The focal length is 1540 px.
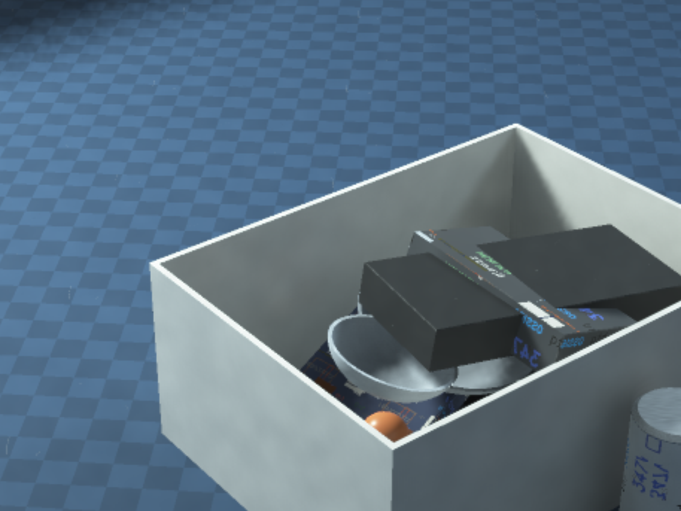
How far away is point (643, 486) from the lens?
1.15m

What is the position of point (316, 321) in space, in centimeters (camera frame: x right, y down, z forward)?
(-2.1, 5.8, 136.7)

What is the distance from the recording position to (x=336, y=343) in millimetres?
1169

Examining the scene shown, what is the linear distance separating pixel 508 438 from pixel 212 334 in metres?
0.24

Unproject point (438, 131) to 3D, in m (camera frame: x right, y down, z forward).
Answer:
(0.114, -0.143, 1.798)

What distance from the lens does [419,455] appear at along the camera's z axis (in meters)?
1.04

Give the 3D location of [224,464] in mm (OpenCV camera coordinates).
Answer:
(-93, 167, 1232)

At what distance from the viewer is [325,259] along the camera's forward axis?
1341 millimetres

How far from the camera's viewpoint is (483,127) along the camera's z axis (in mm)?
1808

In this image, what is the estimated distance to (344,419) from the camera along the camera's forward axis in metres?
1.06

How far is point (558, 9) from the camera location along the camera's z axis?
2.11 m

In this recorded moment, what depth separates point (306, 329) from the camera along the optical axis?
53.66 inches

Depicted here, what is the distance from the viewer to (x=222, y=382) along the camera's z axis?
118.7 centimetres
